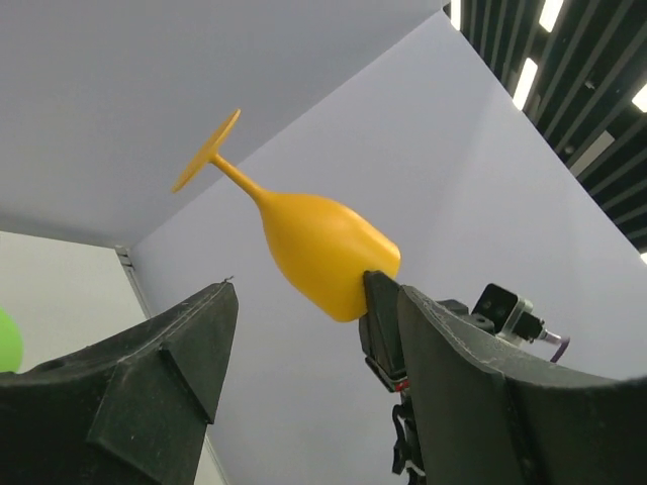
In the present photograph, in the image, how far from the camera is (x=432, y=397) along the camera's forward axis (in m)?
0.099

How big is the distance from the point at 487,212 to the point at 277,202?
2.063ft

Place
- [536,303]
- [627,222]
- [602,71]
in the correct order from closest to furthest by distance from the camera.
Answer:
1. [536,303]
2. [602,71]
3. [627,222]

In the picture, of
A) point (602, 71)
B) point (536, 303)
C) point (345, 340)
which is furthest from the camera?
point (602, 71)

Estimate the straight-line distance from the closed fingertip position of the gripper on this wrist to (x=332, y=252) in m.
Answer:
0.131

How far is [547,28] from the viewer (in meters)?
2.373

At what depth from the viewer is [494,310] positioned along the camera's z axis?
364 millimetres

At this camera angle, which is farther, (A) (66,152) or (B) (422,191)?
(B) (422,191)

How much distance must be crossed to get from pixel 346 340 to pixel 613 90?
95.50 inches

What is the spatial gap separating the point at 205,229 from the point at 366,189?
406 mm

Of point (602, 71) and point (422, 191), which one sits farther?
point (602, 71)

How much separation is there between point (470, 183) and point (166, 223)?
0.735 m

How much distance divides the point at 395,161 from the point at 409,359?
77.5 cm

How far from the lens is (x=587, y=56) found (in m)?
2.253

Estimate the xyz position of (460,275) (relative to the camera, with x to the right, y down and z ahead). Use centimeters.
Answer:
(26.6, 5.8, 79.3)

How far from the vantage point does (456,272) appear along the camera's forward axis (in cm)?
79.6

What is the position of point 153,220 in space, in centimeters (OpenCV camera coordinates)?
(-43.2, -6.3, 97.4)

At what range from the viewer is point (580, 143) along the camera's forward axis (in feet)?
9.395

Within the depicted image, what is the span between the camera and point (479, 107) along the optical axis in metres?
0.819

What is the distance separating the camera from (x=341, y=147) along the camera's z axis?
897 millimetres

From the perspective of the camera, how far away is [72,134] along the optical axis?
64.5cm

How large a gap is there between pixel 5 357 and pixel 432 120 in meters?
0.813

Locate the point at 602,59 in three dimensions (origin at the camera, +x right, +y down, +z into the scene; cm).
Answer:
(153.5, -104.9, 218.9)

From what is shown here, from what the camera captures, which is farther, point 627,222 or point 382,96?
point 627,222

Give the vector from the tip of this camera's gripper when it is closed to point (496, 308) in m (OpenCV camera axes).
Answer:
(0.160, 0.041, 0.214)

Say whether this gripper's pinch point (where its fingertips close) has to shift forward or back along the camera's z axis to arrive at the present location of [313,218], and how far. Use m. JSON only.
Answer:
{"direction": "forward", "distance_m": 0.132}

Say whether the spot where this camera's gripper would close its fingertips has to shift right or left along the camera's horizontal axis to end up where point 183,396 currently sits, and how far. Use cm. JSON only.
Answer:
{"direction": "left", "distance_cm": 3.2}
